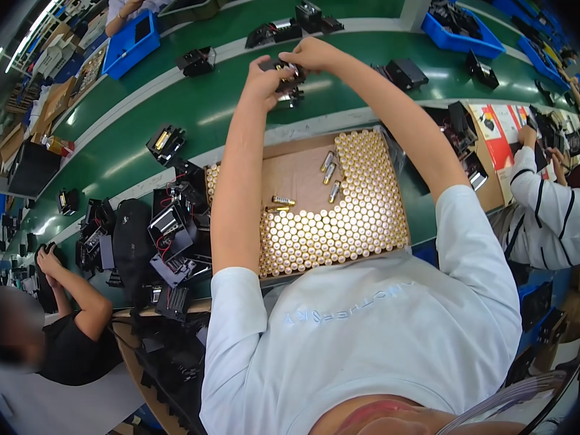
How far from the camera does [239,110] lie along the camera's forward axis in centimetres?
34.0

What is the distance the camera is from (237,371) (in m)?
0.198

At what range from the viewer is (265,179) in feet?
1.543

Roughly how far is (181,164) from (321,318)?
0.396 meters

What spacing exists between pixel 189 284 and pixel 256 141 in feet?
1.096

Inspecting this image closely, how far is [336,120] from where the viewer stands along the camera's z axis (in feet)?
1.570

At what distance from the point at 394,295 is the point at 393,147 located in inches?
12.48

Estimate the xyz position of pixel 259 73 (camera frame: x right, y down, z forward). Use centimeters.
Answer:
(-5.5, -26.9, 34.9)

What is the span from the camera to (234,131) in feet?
1.122

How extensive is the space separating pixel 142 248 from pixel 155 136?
0.957 ft

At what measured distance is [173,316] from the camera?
1.314 feet

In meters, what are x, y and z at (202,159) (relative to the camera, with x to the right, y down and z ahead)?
(-0.213, -0.141, 0.498)

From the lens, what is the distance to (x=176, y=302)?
407 mm

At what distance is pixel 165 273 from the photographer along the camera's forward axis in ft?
1.360

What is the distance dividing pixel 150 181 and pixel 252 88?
384mm

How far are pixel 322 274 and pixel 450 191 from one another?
9.50 inches

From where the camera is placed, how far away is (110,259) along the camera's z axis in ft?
1.374

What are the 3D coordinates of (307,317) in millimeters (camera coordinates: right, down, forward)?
(22, 122, 252)
